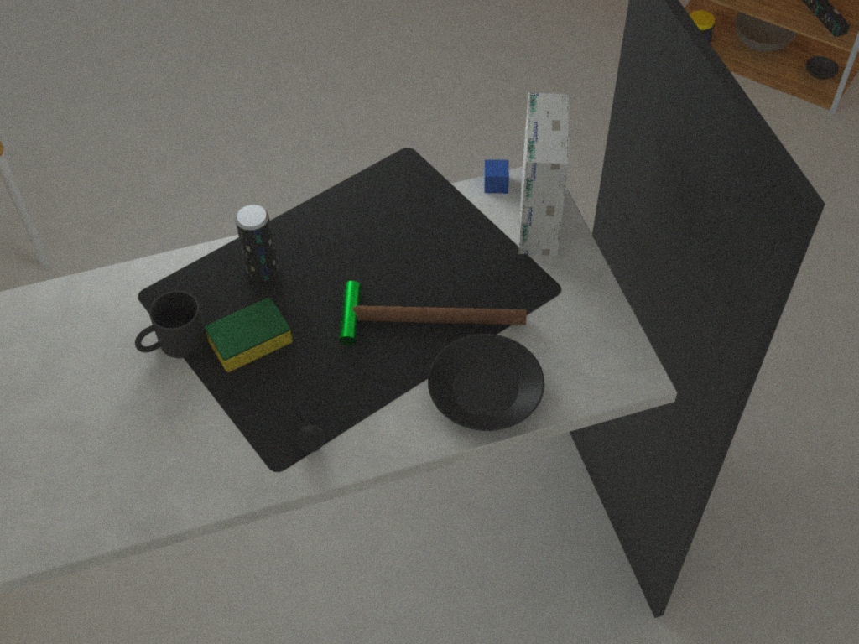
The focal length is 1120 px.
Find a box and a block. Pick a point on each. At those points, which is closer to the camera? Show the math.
Box: pixel (544, 173), depth ≈ 172.0 cm
Block: pixel (496, 177), depth ≈ 192.8 cm
Compare the depths: 172.0 < 192.8
Answer: box
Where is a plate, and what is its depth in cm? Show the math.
Location: (486, 382)
Opposite edges: (428, 382), (544, 382)
Apparent span = 544 - 428 = 116 px
Actual span ≈ 17.5 cm
Distance from the camera = focal length · actual span / apparent span = 1120 · 17.5 / 116 = 169.0 cm
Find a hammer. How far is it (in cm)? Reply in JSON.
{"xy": [415, 314], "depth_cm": 177.4}
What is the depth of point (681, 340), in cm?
193.2
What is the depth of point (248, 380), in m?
1.731
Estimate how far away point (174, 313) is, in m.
1.779
